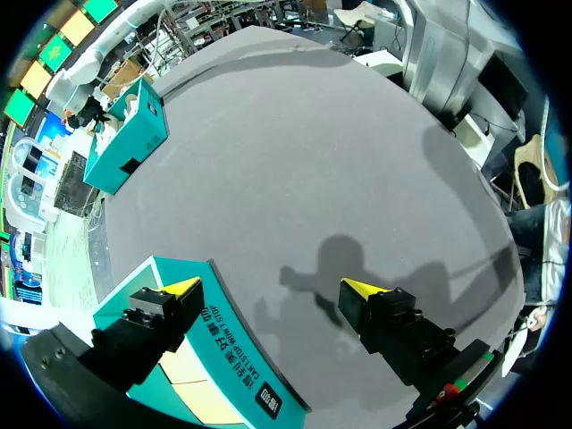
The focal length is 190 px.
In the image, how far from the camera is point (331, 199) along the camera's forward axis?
0.31m

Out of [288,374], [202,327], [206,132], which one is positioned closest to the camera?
[202,327]

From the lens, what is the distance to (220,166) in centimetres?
38.2

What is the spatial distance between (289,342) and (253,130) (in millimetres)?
426

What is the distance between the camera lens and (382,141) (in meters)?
0.32

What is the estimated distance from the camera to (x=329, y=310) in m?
0.27

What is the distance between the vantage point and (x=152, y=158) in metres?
0.45

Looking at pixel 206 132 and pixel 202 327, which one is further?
pixel 206 132

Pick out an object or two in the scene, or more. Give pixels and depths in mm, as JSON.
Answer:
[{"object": "shoebox", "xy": [134, 139], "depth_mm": 386}]

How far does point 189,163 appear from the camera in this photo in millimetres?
407

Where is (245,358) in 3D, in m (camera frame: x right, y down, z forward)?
(-0.052, 0.218, 0.219)

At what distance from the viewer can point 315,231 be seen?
305 mm

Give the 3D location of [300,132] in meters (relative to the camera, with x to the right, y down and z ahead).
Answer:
(0.043, -0.167, 0.363)

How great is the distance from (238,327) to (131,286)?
0.600 feet

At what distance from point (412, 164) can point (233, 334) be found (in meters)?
0.44

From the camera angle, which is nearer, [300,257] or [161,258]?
[161,258]

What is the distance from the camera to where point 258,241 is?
321mm

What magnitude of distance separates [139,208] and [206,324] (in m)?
0.38
